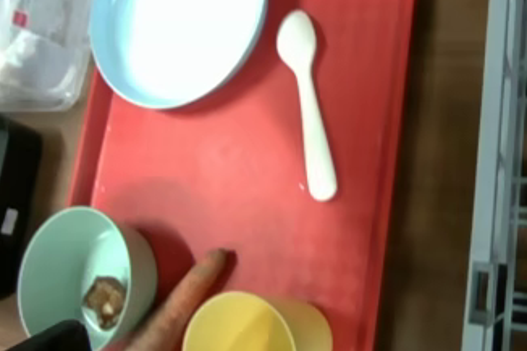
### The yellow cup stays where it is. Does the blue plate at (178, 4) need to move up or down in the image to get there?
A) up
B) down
B) down

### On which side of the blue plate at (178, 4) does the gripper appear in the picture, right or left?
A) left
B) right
B) right

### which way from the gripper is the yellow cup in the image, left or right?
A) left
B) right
A) left

